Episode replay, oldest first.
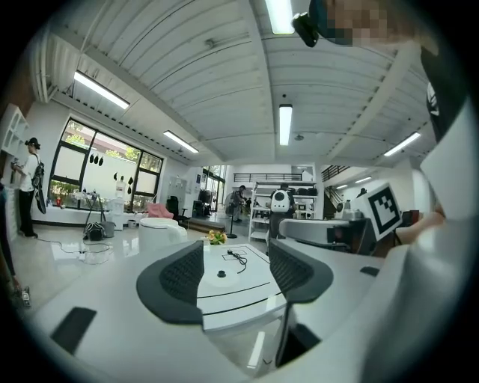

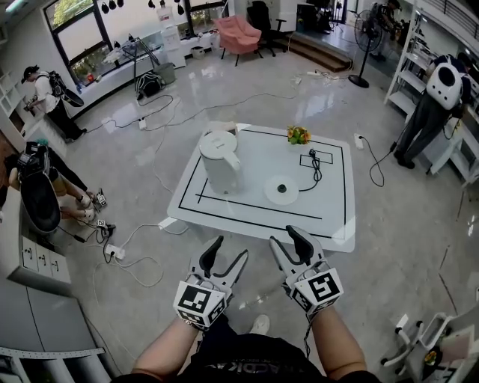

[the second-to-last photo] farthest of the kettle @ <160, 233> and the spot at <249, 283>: the spot at <249, 283>
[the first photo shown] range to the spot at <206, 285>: 0.33 m
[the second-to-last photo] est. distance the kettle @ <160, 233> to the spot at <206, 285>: 0.26 m
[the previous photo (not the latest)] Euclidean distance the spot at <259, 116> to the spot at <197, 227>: 3.71 m
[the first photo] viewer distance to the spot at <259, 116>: 2.03 m
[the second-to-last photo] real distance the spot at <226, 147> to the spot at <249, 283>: 3.59 m
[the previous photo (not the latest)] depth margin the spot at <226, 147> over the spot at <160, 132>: 0.88 m
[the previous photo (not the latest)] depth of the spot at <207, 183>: 4.90 m
